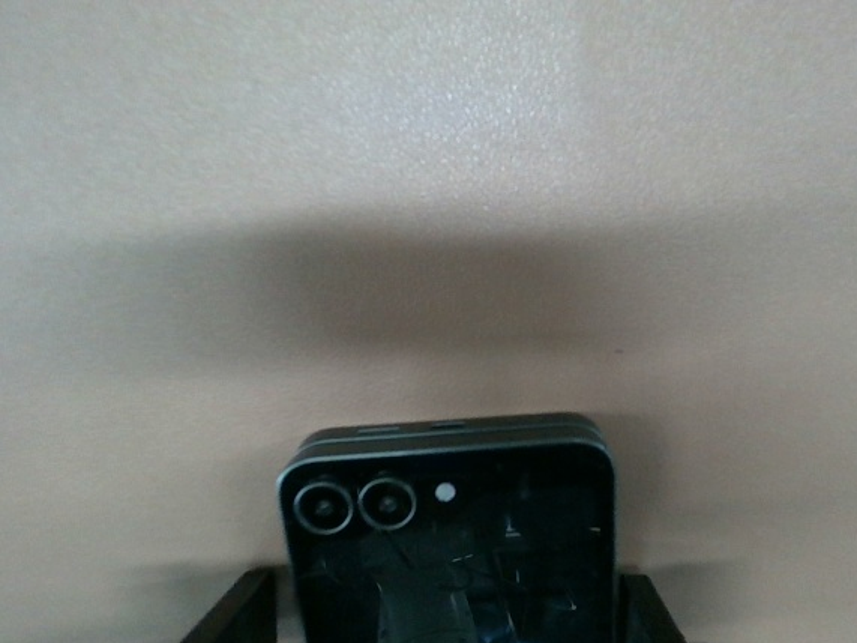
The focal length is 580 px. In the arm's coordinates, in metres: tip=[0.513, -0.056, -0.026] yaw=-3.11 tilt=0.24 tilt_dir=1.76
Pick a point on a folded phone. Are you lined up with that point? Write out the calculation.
Folded phone: pixel (451, 586)
Going straight down, the gripper lands at: (448, 587)
Error right in the image ≈ 0.002 m
Error up in the image ≈ 0.024 m
Image right, in the arm's axes = (cos(yaw), sin(yaw)) = (cos(-3.11), sin(-3.11)) = (-1.000, -0.032)
Image up, in the arm's axes = (-sin(yaw), cos(yaw)) = (0.032, -1.000)
Move = error right × image right + error up × image up = 0.002 × (-1.000, -0.032) + 0.024 × (0.032, -1.000) = (-0.001, -0.024) m
Goal = tip + move = (0.513, -0.056) + (-0.001, -0.024) = (0.512, -0.080) m
Distance to move = √((-0.001)² + (-0.024)²) = 0.024 m
Lined up (within 0.02 m)? 0.024 ≥ 0.02, so no
